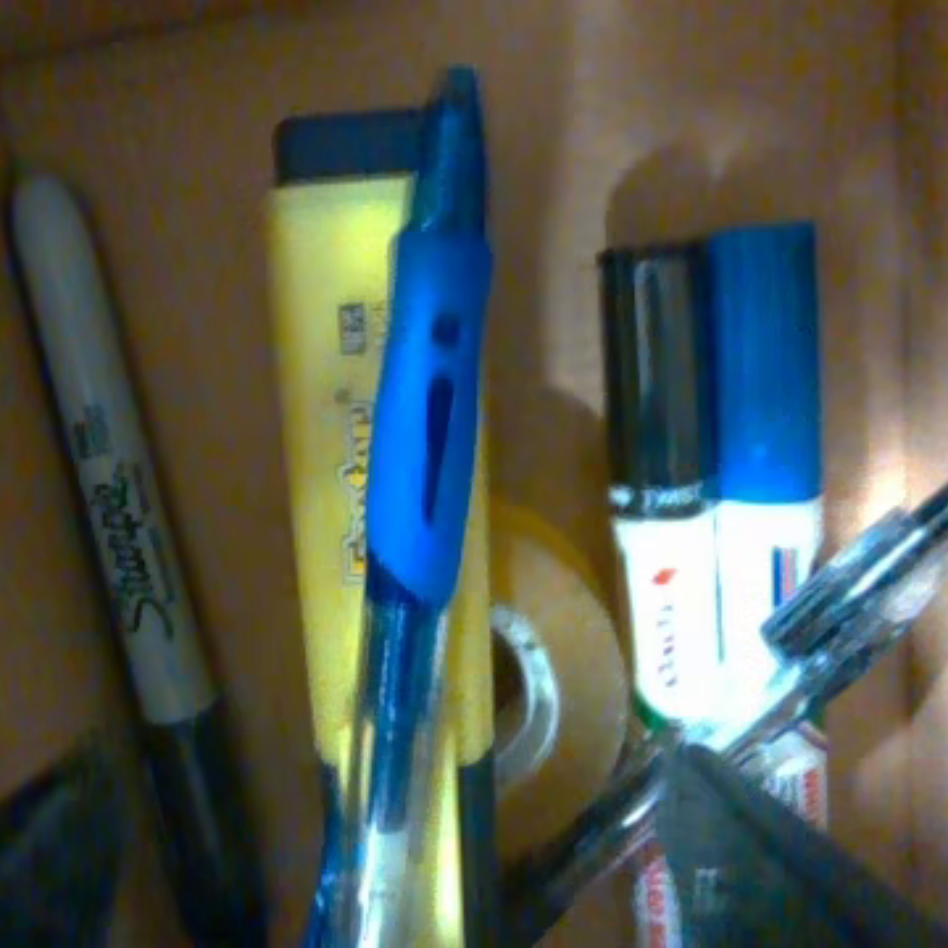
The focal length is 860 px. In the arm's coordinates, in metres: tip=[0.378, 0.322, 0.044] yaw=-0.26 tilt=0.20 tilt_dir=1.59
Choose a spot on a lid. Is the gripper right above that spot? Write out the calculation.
Lid: pixel (759, 259)
Spot straight below the gripper: (415, 611)
Offset right in the image: about 0.045 m
Offset up in the image: about 0.056 m
Image right, in the arm's axes = (cos(yaw), sin(yaw)) = (cos(-0.26), sin(-0.26)) = (0.966, -0.257)
Image up, in the arm's axes = (-sin(yaw), cos(yaw)) = (0.257, 0.966)
Move = offset right * image right + offset up * image up = 0.045 * (0.966, -0.257) + 0.056 * (0.257, 0.966) = (0.058, 0.043) m
New position = tip + move = (0.378, 0.322) + (0.058, 0.043) = (0.436, 0.365) m
Length of the move = sqrt(0.058^2 + 0.043^2) = 0.072 m
Lined up (within 0.02 m)? 0.072 >= 0.02, so no
